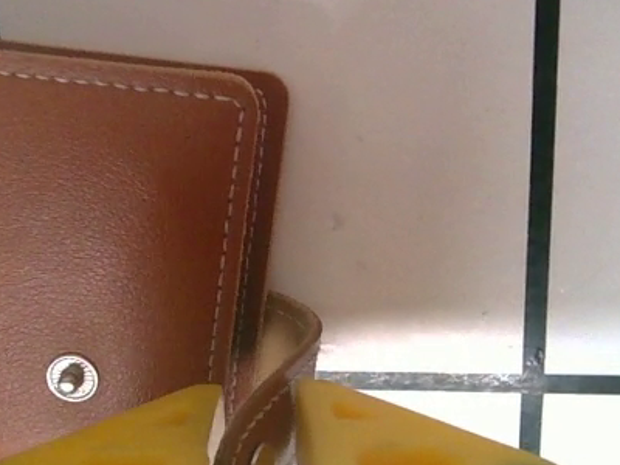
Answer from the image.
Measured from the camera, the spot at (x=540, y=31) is 4.1 in away.
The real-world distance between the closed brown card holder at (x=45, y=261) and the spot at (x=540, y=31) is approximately 3.6 in.
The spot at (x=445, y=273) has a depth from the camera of 4.6 in.
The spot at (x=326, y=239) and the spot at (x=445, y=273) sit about 0.9 in from each other.
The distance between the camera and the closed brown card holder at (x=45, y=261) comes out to 3.8 in.
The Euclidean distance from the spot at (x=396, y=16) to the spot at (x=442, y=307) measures 2.1 in.
